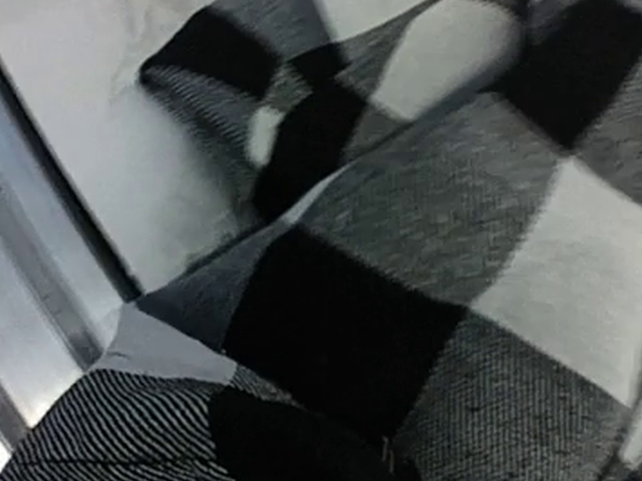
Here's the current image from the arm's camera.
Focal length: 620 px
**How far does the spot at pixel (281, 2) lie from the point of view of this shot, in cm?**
14.2 cm

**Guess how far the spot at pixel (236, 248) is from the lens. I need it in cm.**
11.5 cm

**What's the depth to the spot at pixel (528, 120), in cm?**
10.7 cm

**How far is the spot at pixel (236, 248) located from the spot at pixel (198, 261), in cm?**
3.8 cm

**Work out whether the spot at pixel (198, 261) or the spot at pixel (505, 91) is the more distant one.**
the spot at pixel (198, 261)

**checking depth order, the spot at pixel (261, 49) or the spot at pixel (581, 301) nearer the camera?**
the spot at pixel (581, 301)

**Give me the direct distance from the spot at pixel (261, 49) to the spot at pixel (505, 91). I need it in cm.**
5.7 cm

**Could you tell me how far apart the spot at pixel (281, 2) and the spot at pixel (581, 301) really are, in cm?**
9.6 cm

